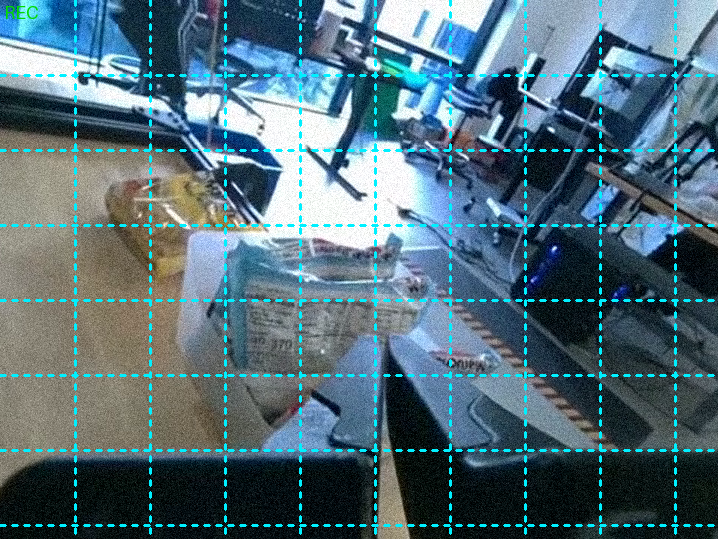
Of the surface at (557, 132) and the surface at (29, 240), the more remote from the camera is the surface at (557, 132).
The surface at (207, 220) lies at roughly 0.4 m from the camera.
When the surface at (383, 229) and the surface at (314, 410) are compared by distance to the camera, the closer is the surface at (314, 410).
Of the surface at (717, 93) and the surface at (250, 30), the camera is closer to the surface at (250, 30).
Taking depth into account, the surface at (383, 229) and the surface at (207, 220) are 2.5 m apart.
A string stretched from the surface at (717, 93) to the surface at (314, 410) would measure 4.3 m.
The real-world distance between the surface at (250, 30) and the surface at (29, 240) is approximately 2.0 m.
